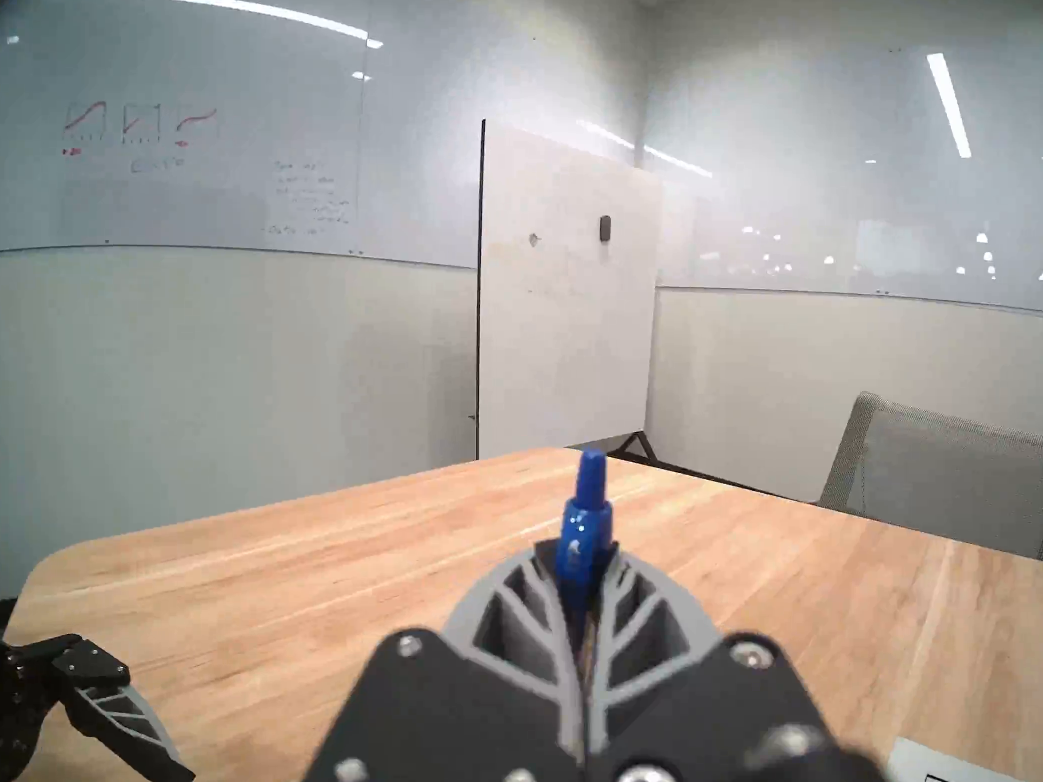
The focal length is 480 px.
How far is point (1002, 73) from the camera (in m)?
1.597
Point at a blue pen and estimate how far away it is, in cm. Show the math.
Pixel: (577, 591)
Endpoints: (558, 541), (609, 551)
Apparent size = √((609 − 558)² + (551 − 541)²) = 52 px
Actual size ≈ 1.2 cm
Depth = focal length × actual size / apparent size = 480 × 1.2 / 52 = 11.1 cm
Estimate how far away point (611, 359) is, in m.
2.647
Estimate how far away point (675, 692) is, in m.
0.066
